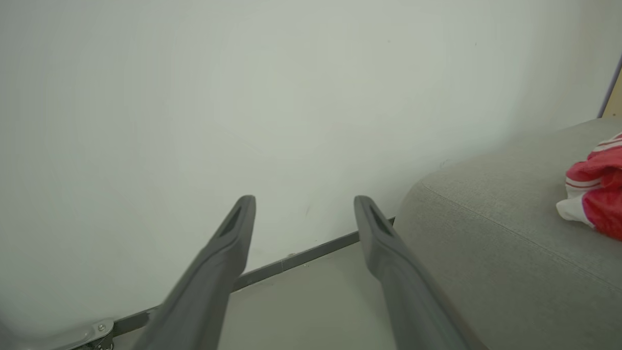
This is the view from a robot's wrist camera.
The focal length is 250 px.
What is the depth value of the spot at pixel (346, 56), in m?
It's about 0.660 m away.
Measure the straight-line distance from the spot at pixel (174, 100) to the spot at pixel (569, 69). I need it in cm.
Straight line: 164.5 cm.
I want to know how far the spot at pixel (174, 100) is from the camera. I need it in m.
About 0.541 m.
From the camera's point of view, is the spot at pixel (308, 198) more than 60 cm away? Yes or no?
Yes
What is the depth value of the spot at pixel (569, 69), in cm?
It's about 111.4 cm away.
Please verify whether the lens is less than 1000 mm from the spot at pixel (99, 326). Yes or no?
Yes
